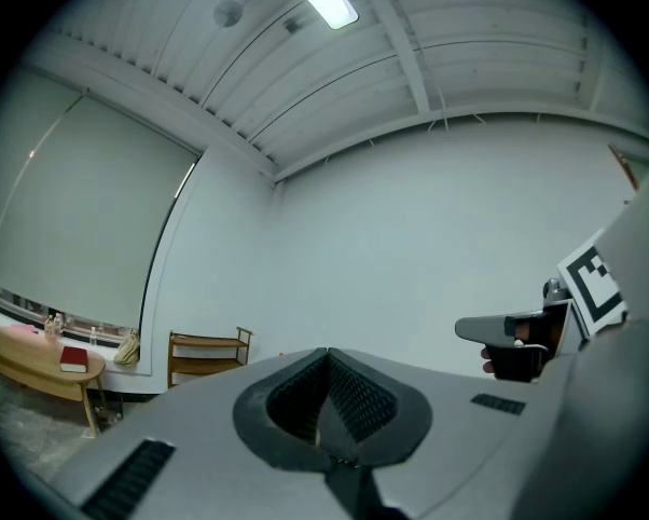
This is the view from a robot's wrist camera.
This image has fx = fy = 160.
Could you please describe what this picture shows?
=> It is a wide-angle view of a white-walled room with a beamed ceiling, furnished with wooden pieces on the left, seen from behind a gripper, with another device bearing a black-and-white marker on the right.
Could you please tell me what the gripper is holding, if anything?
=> The gripper doesn't appear to be holding anything.
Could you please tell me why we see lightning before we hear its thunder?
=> Light travels through air much faster than sound, so the flash reaches us first.
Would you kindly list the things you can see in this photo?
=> I can see a wooden table with a red item and some bottles, a small wooden shelf, a large window with a pale blind, a ceiling light, a black-and-white marker, part of a hand and the gripper's dark jaws.
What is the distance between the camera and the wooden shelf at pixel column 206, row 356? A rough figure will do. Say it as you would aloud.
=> one hundred twenty-five centimetres
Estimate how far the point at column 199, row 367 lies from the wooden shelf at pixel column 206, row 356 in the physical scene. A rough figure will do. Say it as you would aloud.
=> twenty centimetres
